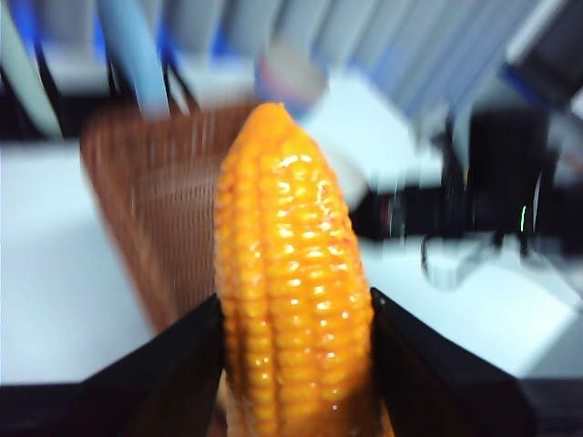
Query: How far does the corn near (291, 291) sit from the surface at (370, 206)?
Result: Straight line: 9.7in.
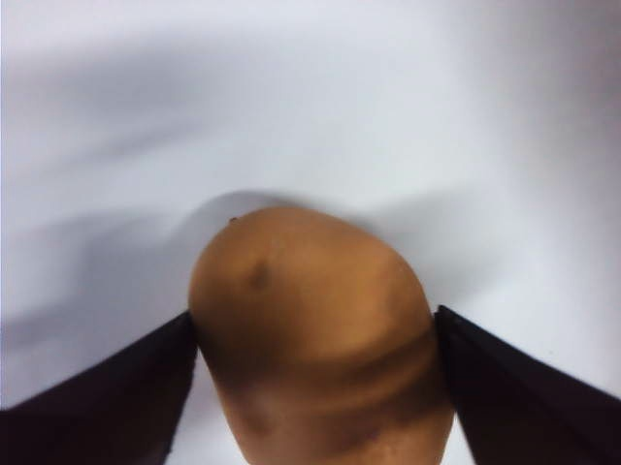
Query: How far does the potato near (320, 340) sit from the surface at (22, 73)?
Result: Straight line: 5.9in.
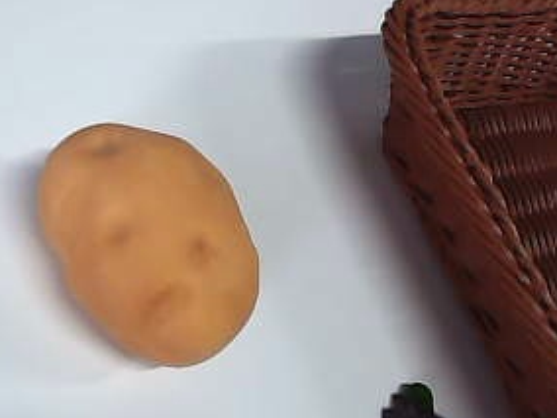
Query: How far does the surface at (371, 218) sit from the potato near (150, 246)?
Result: Straight line: 6.3in.
